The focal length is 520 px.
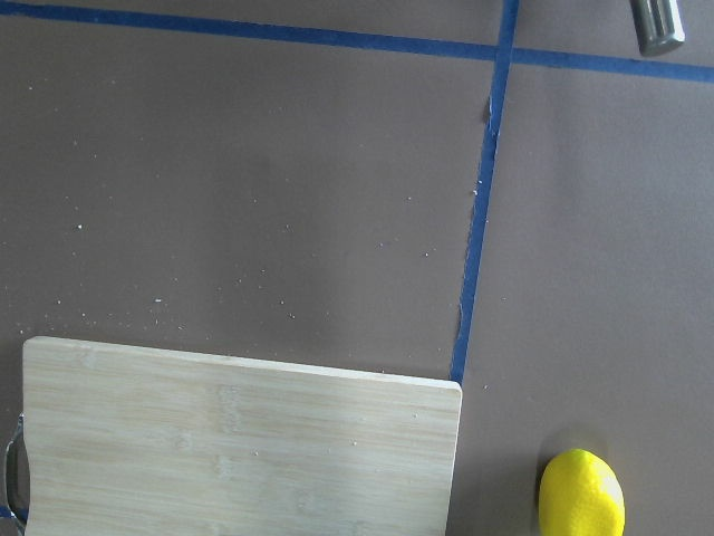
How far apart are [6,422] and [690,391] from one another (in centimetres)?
53.0

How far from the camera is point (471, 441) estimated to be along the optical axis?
1.288 feet

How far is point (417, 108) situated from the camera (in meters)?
0.362

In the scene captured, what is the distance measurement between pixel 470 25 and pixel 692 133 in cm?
17.0

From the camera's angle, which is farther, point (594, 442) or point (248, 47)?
point (594, 442)

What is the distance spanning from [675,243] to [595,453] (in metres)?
0.166

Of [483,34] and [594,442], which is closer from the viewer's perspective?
[483,34]

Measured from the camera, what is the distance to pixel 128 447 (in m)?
0.393

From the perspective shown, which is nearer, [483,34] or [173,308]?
[483,34]

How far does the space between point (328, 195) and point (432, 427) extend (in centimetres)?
18.6

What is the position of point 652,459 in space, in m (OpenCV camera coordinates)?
(0.221, 0.145, 0.387)

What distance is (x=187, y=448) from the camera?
39.0cm

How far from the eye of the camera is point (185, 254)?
1.268ft

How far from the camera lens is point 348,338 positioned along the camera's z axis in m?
0.388

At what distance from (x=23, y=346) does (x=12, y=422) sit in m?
0.075

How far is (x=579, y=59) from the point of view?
0.351m

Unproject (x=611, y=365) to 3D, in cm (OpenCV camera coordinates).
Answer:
(18.7, 7.3, 37.9)

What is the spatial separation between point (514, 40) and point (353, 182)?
14.6 centimetres

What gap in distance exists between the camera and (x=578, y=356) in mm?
380

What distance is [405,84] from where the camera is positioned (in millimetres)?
360

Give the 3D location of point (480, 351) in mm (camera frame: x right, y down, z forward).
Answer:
(91, 63, 383)
